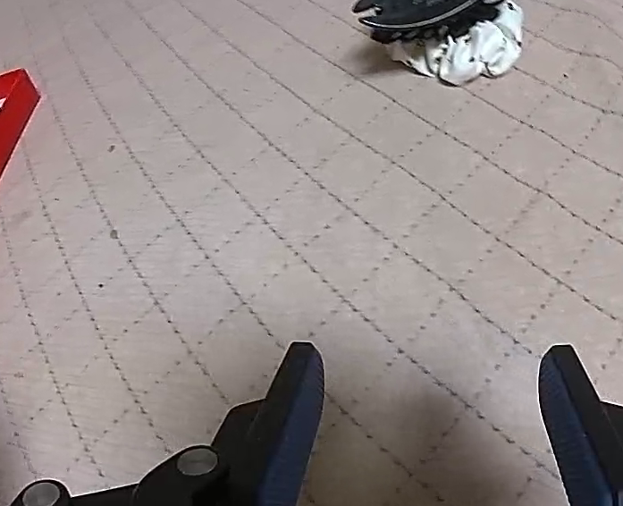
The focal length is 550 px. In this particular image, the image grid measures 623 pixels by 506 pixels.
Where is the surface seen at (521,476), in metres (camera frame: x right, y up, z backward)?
(0.071, -0.081, -0.173)

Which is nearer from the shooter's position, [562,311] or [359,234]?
[562,311]

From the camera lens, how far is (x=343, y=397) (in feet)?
0.687

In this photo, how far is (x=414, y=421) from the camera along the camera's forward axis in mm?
196

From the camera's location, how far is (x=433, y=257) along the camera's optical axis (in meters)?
0.235

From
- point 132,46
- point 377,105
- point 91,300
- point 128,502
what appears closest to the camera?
point 128,502

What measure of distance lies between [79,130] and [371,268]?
24.7cm

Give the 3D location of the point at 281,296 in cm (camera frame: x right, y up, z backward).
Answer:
(-1.4, -1.9, -24.4)

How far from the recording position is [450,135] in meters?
0.275

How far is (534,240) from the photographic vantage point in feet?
0.740

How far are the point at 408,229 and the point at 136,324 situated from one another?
0.137 m

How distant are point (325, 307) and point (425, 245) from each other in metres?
0.052

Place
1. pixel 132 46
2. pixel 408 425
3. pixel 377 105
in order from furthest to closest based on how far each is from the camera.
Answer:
pixel 132 46 → pixel 377 105 → pixel 408 425

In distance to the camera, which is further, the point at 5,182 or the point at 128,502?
the point at 5,182

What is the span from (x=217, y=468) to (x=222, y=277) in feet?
0.590

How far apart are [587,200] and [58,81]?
408 millimetres

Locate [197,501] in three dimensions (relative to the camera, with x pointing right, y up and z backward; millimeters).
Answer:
(-19, -37, -76)

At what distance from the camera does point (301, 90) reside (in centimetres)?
32.5

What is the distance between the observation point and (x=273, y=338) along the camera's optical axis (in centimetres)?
23.3

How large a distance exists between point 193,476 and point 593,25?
0.341m

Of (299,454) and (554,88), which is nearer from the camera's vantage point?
(299,454)

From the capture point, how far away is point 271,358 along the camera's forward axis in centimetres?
22.7

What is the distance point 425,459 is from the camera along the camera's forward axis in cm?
18.7
